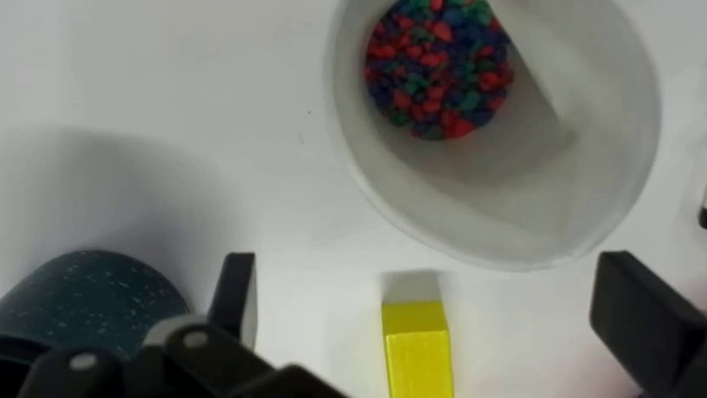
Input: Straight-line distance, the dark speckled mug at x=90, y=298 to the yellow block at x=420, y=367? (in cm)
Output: 14.5 centimetres
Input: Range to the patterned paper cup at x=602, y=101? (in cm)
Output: 19.8 centimetres
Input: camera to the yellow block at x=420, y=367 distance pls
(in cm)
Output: 28.3 centimetres
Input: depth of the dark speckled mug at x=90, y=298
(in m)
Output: 0.257 metres
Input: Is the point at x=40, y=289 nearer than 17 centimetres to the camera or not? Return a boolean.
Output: False
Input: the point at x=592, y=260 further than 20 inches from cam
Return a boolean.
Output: False
